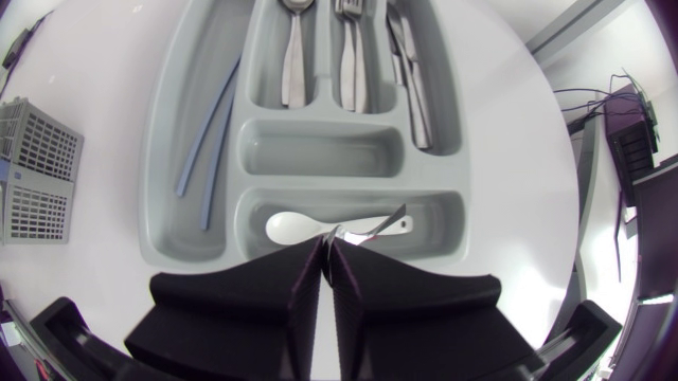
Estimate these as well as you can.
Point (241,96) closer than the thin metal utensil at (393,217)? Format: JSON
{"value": true}

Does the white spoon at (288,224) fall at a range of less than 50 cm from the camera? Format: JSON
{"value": true}

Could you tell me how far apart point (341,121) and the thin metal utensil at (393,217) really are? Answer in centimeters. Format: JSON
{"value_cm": 9}

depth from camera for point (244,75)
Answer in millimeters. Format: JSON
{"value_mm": 169}

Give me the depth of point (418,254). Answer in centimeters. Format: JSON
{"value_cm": 19}

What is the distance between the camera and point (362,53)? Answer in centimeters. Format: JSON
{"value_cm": 24}

